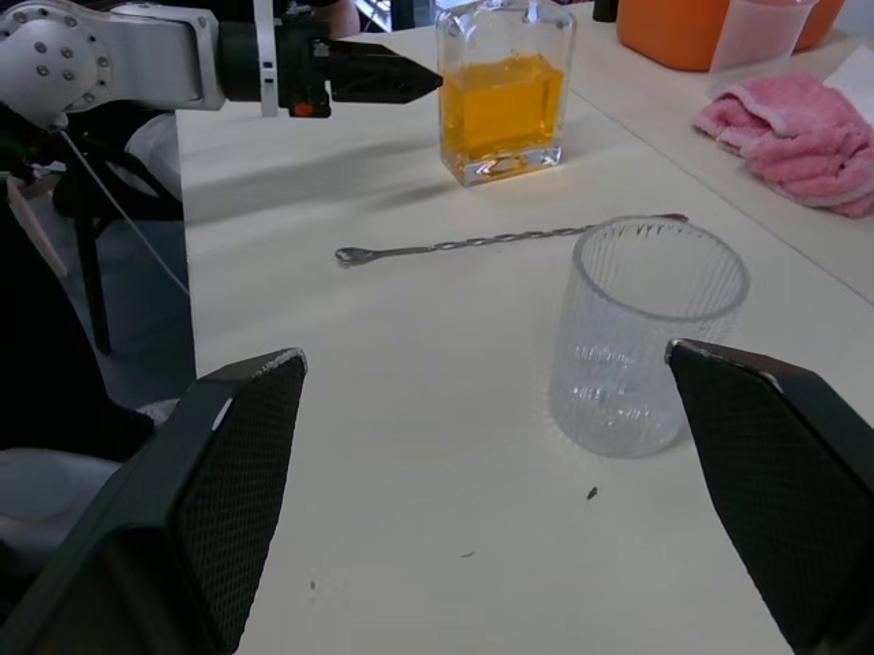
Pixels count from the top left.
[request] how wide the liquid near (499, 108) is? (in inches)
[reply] Roughly 3.6 inches.
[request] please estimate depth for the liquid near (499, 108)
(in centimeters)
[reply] Somewhere near 39.1 centimeters.
